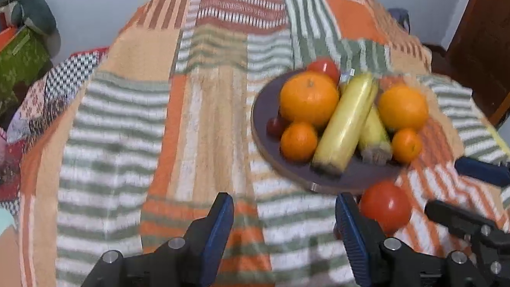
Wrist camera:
[request] Quick check: width of the small orange at [299, 140]?
(a) 35 millimeters
(b) 20 millimeters
(c) 109 millimeters
(d) 62 millimeters
[reply] a
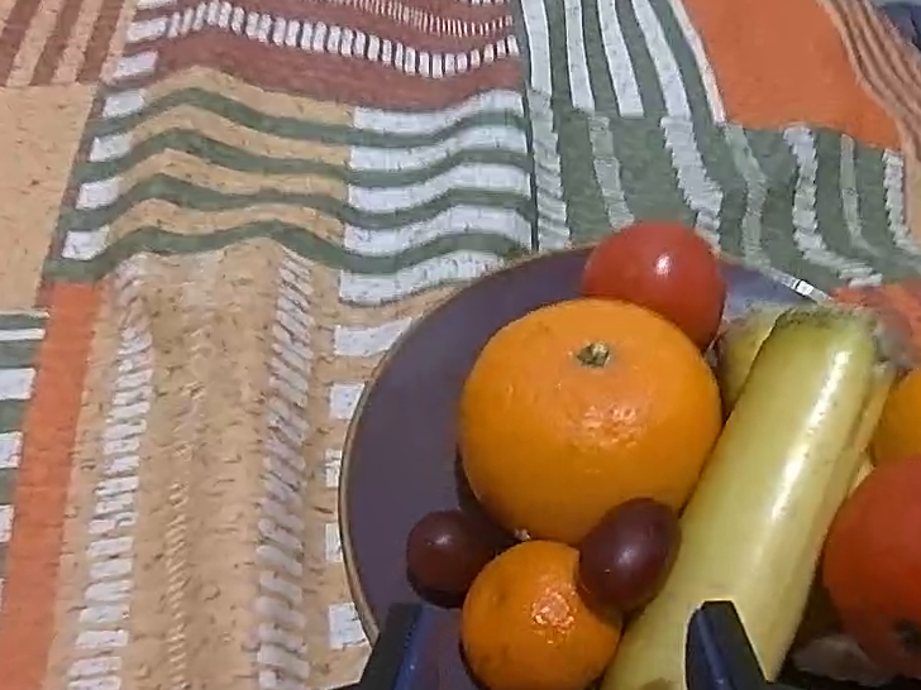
[request] Quick check: width of the dark red grape at [624, 556]?
[reply] 18 millimeters
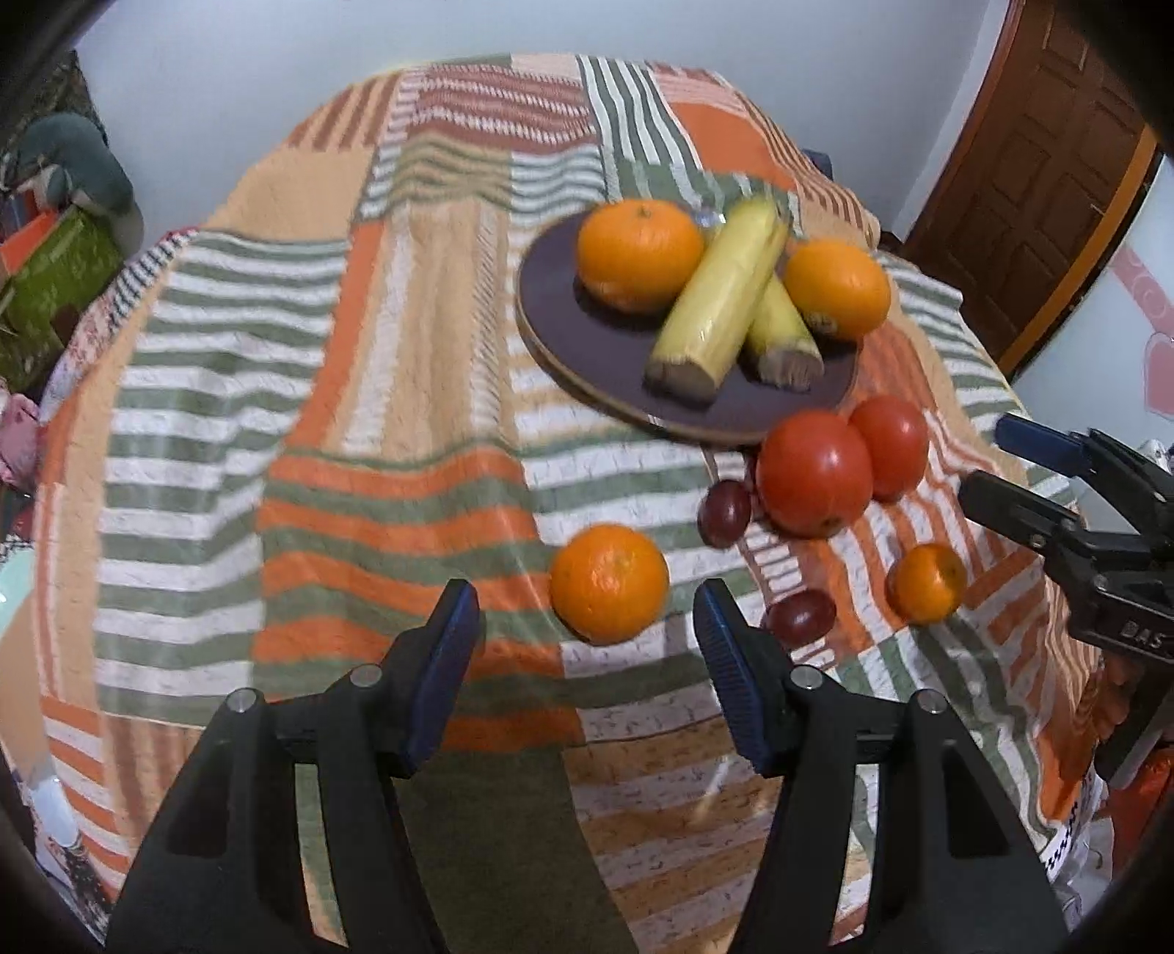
[request] Quick check: width of the small orange fruit at [609, 577]?
(a) 37 millimeters
(b) 7 millimeters
(c) 22 millimeters
(d) 13 millimeters
[reply] a
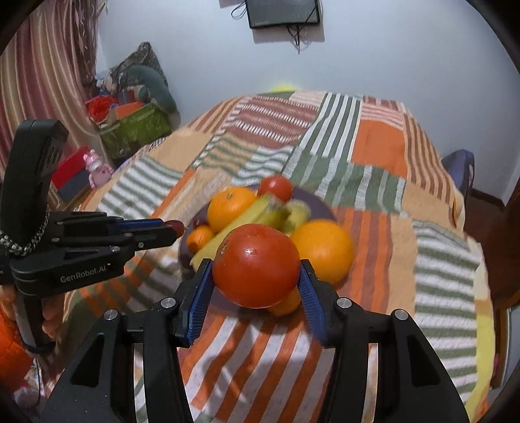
[request] Quick check: width of the large red tomato at [255, 270]?
(a) 93 millimeters
(b) 24 millimeters
(c) 47 millimeters
[reply] c
